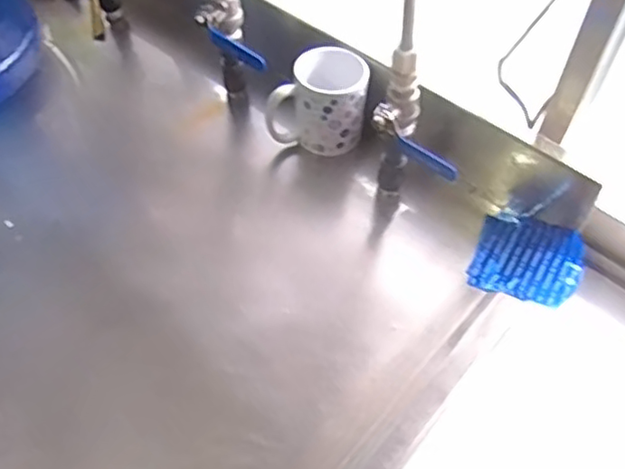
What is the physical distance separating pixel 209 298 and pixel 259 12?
0.379m

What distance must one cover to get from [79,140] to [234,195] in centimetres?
23.0

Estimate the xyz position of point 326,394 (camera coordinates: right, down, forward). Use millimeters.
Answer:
(13, 147, 579)

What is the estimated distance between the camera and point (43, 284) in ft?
2.112

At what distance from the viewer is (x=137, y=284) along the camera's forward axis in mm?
640

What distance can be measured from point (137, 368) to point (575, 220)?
465mm

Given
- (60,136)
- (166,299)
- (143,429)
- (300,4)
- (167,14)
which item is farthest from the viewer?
(167,14)

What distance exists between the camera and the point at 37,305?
0.628m

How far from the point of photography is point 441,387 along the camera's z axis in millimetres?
581

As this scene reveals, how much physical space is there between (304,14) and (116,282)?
384mm

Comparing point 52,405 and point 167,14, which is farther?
point 167,14

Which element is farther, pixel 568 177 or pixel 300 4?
pixel 300 4

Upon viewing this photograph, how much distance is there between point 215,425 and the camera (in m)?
0.567

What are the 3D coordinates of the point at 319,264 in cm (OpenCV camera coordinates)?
(0.8, 3.2, 66.7)

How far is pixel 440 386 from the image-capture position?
0.582 metres

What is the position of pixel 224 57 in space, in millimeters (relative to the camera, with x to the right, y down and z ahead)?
(-107, -215, 765)

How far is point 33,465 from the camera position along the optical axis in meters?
0.550

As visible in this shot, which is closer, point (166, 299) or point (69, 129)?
point (166, 299)

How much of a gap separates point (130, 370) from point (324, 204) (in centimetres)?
32.8

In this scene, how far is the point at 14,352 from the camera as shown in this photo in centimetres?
60.1

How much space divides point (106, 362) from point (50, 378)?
5.2cm

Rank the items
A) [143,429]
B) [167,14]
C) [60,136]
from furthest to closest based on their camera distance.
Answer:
[167,14], [60,136], [143,429]

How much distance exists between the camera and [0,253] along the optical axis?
2.206ft
